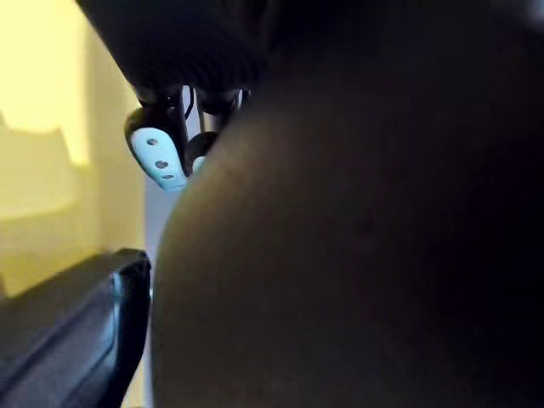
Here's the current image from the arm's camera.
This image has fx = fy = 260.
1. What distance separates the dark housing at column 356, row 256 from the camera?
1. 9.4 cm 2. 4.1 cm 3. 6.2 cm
3
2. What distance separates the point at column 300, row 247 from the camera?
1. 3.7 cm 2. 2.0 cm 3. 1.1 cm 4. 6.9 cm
4
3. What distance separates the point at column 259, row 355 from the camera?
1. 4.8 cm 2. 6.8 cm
2
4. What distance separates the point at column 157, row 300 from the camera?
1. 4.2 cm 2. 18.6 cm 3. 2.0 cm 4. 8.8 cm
4
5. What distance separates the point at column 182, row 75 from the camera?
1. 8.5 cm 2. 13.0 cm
1
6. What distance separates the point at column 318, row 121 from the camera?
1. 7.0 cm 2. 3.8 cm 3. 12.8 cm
1
